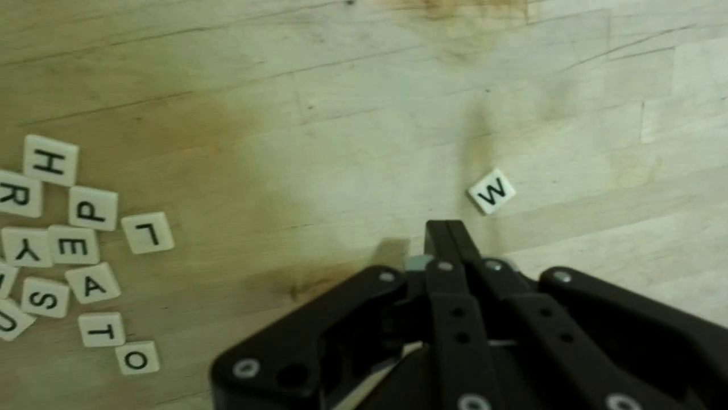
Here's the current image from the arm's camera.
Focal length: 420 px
the tile near [92, 281] physical width (m): 0.020
